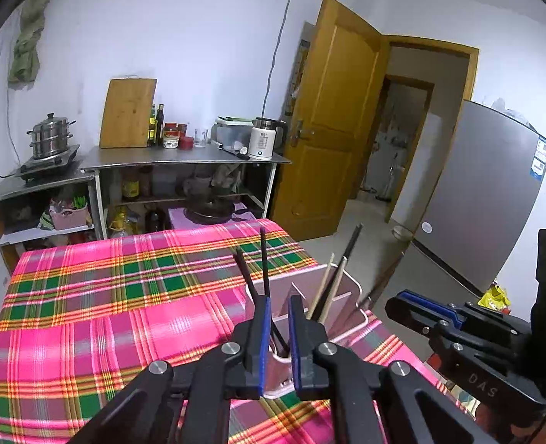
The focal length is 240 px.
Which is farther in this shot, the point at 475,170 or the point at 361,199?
the point at 361,199

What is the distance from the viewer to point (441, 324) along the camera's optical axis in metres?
0.11

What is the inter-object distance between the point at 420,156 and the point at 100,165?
10.157 feet

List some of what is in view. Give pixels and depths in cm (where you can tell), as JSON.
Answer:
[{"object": "plaid tablecloth", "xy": [112, 318], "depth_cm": 30.3}, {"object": "open wooden door", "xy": [335, 118], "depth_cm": 158.2}, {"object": "grey fridge", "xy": [488, 203]}, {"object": "pink utensil holder", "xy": [346, 280]}]

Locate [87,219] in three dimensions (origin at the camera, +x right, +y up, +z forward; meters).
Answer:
(-0.940, 0.033, 0.923)

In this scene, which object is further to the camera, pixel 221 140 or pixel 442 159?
pixel 442 159

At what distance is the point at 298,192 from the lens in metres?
1.75

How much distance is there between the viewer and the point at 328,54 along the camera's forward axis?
126.1 centimetres

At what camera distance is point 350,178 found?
2036mm

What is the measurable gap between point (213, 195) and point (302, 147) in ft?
2.22

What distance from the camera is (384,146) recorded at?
3449mm

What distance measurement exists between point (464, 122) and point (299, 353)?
3.944 ft

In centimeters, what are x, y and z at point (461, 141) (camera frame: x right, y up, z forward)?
(84.6, 38.9, 77.2)

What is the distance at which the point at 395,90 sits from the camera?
9.122 ft

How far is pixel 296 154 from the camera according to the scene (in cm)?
155.7

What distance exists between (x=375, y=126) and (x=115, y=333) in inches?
144.34

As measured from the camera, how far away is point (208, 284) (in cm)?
43.4

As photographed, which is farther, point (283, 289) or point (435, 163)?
point (435, 163)
